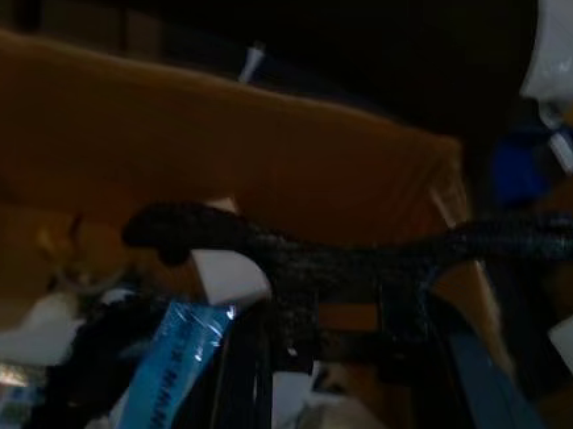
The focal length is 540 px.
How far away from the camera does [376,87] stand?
15.68 inches

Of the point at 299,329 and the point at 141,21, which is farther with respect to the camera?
the point at 141,21

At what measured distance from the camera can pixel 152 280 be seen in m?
0.43

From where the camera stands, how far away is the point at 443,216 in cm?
36.3

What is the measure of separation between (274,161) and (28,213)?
0.737 ft

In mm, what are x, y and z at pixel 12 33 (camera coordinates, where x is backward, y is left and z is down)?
(-347, 174, -115)

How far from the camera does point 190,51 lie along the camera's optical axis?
0.42 meters

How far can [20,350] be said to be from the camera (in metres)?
0.38

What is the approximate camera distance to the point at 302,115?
1.220 feet

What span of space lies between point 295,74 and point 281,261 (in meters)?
0.32

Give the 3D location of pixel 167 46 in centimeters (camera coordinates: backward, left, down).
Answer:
(-42.0, 9.2, -13.0)

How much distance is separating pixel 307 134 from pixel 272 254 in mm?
285

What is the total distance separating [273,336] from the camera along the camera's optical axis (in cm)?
9.2

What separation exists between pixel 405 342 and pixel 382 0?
13.50 inches

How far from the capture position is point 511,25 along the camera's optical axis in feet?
1.23

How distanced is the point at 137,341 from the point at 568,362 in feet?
2.63

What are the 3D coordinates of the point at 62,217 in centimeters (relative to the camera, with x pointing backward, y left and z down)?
(-46.2, 19.2, 0.3)

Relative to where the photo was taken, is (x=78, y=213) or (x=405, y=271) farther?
(x=78, y=213)

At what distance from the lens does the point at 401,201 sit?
0.42 metres

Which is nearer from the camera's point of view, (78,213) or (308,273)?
(308,273)

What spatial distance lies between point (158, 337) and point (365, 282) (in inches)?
11.01
